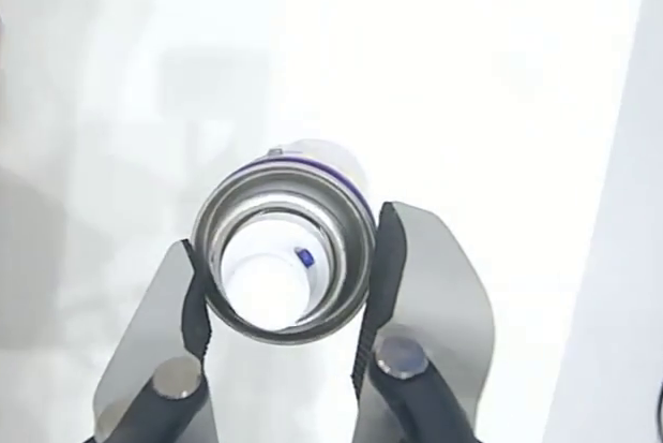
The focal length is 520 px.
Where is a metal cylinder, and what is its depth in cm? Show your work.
Position in the image: (294, 217)
Edge pixels: (261, 157), (316, 339)
Apparent size = √((316 − 261)² + (339 − 157)²) = 190 px
Physical size ≈ 4.3 cm
Depth = focal length × physical size ÷ apparent size = 520 × 4.3 ÷ 190 = 11.8 cm
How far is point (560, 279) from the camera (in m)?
0.305
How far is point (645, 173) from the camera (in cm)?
84.9
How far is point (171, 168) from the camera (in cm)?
30.1
